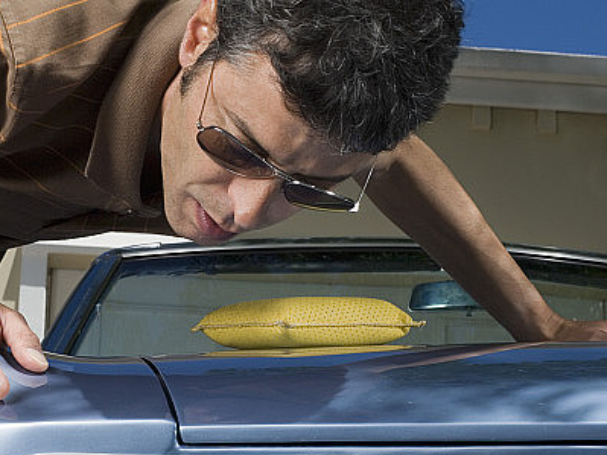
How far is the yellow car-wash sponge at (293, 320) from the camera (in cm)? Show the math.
Edges: (197, 323), (425, 323)
Actual span: about 34.9 cm
Span in pixels = 425 - 197 = 228 px
Focal length: about 1100 px
Depth = focal length * actual span / span in pixels = 1100 * 34.9 / 228 = 168.4 cm
